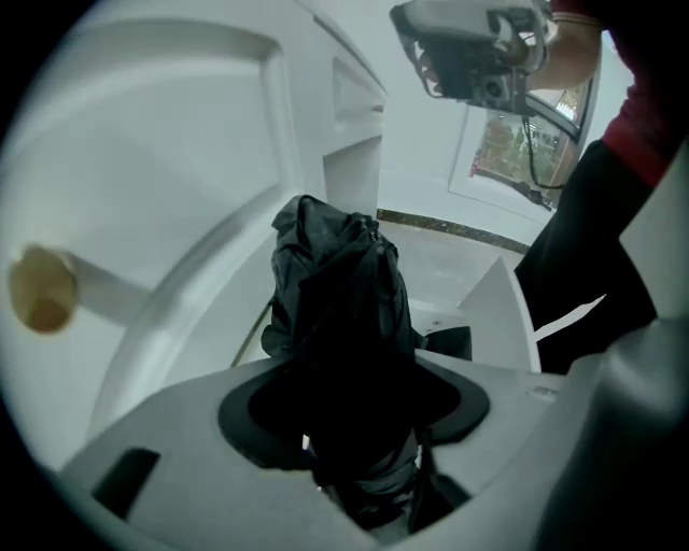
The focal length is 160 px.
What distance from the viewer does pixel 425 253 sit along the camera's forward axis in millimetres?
1066

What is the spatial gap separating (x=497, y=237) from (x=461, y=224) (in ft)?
0.983

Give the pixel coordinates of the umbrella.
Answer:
[339, 307]

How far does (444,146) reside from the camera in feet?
2.143

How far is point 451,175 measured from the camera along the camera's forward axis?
2.436ft

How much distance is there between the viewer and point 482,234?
2.930 feet

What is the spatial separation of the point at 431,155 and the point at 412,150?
103mm

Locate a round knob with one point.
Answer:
[42,288]

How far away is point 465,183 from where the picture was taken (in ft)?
2.439

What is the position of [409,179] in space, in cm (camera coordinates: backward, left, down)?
(-83.2, -35.7, -54.8)

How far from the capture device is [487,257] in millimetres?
949

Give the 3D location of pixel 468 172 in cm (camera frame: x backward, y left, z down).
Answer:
(-69.8, -67.6, -56.5)

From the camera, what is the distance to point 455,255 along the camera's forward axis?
3.316ft

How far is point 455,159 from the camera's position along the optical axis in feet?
2.222
